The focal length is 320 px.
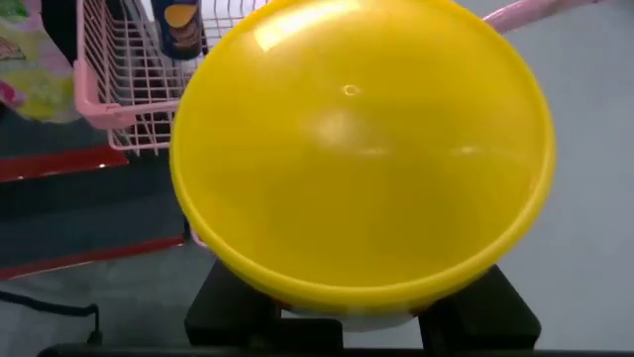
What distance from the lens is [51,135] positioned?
54.4 centimetres

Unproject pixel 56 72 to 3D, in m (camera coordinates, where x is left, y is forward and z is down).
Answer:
(0.383, 0.484, -0.162)

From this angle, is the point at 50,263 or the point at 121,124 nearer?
the point at 121,124

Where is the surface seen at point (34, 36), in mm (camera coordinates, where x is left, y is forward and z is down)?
(373, 435, -194)

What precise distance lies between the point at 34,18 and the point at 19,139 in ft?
0.71

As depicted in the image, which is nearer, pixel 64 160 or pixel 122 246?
pixel 64 160

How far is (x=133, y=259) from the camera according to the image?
94.8 cm

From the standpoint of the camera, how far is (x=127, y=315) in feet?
2.96

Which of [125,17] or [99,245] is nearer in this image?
[125,17]

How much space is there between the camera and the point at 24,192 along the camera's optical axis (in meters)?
0.88

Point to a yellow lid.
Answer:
(362,148)

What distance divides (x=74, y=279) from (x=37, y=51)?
707mm

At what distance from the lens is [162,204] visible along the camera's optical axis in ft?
2.99

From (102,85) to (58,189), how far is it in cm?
65.9

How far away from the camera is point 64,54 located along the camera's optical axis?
470mm

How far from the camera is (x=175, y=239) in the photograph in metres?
0.89

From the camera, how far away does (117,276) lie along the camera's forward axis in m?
0.93

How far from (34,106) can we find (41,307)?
0.65 metres
